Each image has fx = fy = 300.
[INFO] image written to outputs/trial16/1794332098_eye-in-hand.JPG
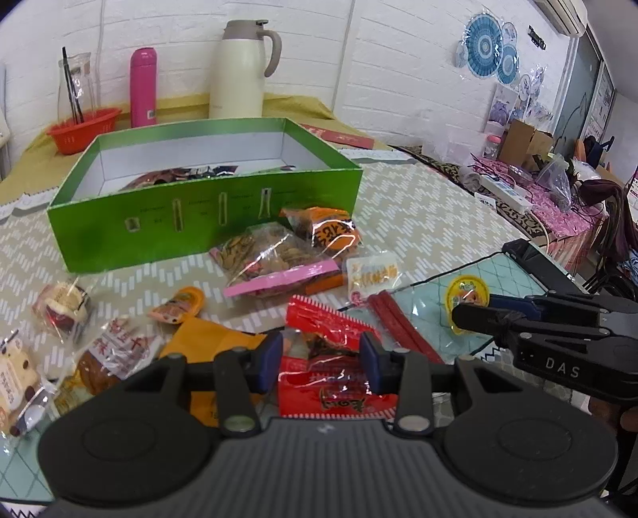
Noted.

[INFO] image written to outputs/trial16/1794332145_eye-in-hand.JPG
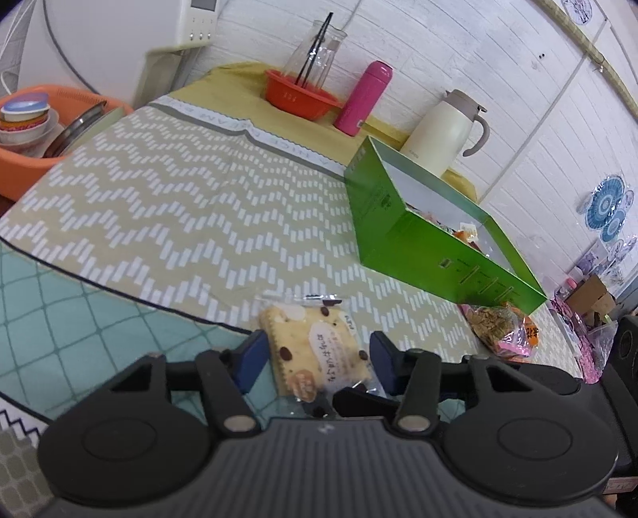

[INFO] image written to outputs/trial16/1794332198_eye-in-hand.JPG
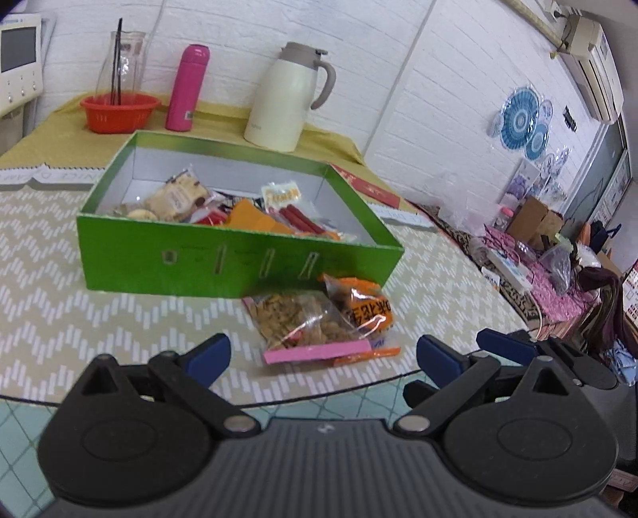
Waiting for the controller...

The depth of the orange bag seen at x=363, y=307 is 24.0 centimeters.
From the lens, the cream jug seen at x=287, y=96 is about 56.9 centimeters away.
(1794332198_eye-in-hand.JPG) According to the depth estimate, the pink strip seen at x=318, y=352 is 19.2 centimeters from the camera.
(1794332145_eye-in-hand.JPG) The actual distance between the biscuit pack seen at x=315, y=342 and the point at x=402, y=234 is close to 13.6 centimeters.
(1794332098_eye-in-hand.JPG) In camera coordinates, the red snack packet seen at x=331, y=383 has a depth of 13.8 centimeters.
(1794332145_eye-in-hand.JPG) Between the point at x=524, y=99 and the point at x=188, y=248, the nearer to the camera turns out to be the point at x=188, y=248.
